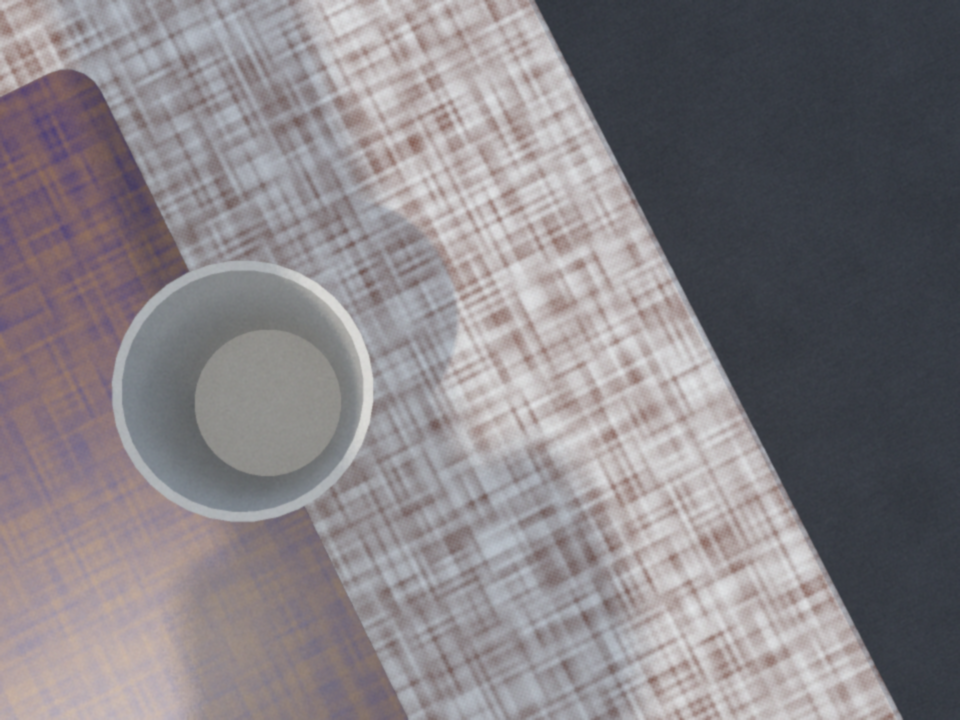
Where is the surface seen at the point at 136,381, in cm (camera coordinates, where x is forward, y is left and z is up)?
(72.1, 11.0, -0.7)

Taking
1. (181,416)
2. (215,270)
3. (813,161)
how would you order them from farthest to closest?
(813,161) → (181,416) → (215,270)

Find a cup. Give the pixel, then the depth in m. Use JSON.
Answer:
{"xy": [242, 391], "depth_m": 0.790}

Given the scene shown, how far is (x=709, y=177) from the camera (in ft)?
5.603

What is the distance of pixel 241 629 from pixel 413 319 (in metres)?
0.124

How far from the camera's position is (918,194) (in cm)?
170.7

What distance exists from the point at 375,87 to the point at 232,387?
0.118 metres

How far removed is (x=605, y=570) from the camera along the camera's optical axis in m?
0.792

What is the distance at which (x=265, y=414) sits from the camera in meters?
0.790

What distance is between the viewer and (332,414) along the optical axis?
79.0cm

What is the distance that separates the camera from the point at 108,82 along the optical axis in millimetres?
803

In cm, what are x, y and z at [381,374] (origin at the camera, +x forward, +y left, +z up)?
(79.7, 3.5, -0.5)

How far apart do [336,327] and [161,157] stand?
0.119m

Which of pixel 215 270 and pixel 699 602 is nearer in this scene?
pixel 215 270

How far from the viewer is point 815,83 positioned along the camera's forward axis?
1.712 metres

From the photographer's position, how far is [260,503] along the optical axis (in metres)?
0.721

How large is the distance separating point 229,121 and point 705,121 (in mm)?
950

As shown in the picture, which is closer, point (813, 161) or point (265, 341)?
point (265, 341)
